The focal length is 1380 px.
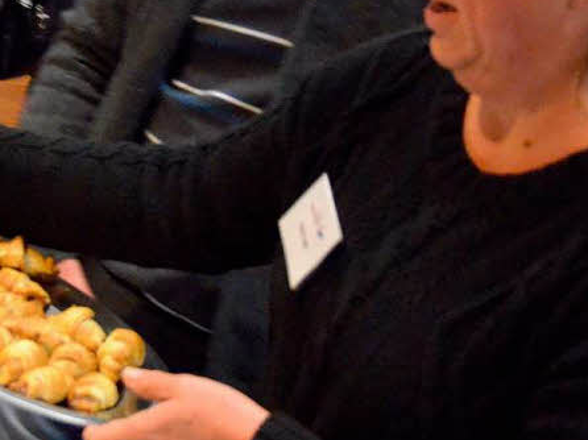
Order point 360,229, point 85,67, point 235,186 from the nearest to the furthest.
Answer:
point 360,229, point 235,186, point 85,67

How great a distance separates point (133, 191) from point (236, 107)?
23 cm

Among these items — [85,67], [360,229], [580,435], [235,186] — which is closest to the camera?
[580,435]

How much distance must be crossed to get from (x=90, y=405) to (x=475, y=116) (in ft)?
1.53

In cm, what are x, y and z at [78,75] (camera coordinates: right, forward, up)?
(-29, 187, 20)

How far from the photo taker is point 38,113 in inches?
72.3

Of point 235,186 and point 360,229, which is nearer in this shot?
point 360,229

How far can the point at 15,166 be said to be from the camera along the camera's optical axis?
1526 mm

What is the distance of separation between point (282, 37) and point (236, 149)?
0.81ft

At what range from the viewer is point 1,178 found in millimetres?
1529

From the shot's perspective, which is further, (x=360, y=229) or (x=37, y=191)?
(x=37, y=191)

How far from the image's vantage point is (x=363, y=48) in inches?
53.9

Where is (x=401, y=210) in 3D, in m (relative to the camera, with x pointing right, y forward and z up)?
(0.09, 1.21, 0.01)

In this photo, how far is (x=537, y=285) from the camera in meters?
1.08

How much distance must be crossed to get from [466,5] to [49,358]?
0.60 meters

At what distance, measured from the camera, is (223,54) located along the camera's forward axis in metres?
1.69

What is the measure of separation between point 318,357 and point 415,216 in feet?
0.49

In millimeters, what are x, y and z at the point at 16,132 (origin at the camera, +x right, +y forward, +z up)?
(-317, 1563, 100)

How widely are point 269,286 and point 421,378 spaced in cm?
45

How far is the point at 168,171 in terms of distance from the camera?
4.92 ft

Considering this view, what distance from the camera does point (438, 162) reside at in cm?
121

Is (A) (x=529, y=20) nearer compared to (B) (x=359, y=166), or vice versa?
(A) (x=529, y=20)

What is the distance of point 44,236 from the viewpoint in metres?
1.53
